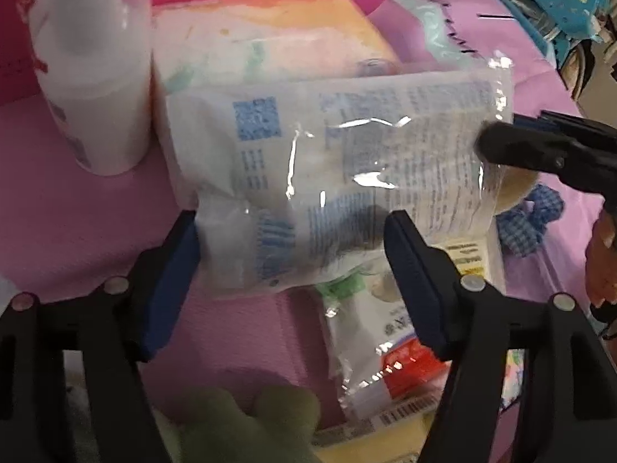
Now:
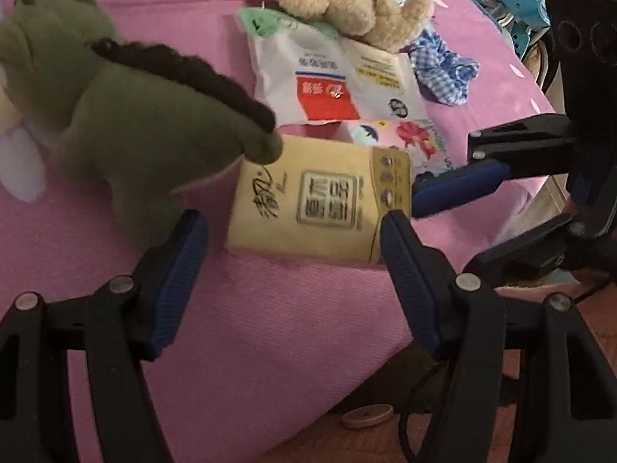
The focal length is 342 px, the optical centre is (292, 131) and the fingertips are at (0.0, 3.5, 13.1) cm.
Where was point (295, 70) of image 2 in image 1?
[379, 346]
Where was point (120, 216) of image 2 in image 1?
out of view
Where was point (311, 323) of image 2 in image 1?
out of view
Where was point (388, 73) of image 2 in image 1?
[473, 261]
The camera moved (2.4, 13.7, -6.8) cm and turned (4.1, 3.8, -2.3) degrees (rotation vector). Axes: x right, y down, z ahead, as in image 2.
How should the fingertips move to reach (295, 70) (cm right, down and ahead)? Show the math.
Match in image 1: (379, 346)
Lens distortion: too large to triangulate
Depth by eye ≈ 18.6 cm
Right of the camera = (x − centre x) × depth ÷ focal length = (295 − 292) × 18.6 ÷ 342 = 0.2 cm
Down from the camera = (y − centre y) × depth ÷ focal length = (70 − 131) × 18.6 ÷ 342 = -3.3 cm
Offset = (right, down, depth) − fingertips = (0.2, -3.3, 18.6) − (0.0, 3.5, 13.1) = (0.2, -6.8, 5.5) cm
Between the fingers? no
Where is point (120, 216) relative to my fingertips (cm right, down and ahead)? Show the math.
Match in image 1: out of view, so can't triangulate
Depth by eye ≈ 11.3 cm
Right of the camera ≈ -6.4 cm
Down from the camera ≈ 3.2 cm
Offset = (right, down, depth) − fingertips = (-6.4, 3.2, 11.3) − (0.0, 3.5, 13.1) = (-6.4, -0.3, -1.8) cm
Between the fingers? no
